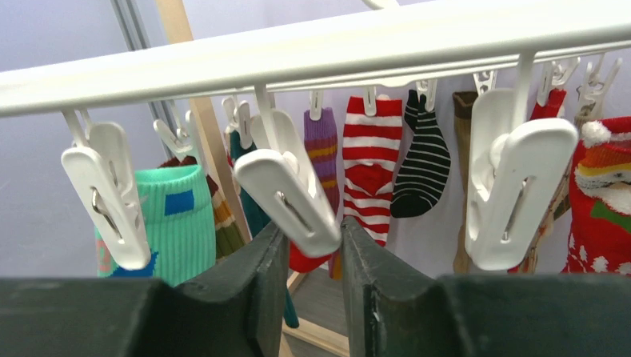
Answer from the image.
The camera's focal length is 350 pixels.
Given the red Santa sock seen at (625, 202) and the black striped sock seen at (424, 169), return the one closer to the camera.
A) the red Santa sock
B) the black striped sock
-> A
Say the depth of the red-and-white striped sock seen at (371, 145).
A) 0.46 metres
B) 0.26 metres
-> A
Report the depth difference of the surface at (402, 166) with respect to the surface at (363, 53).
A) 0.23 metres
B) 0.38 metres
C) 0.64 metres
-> B
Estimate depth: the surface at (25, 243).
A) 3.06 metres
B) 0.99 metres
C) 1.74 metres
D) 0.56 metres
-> D
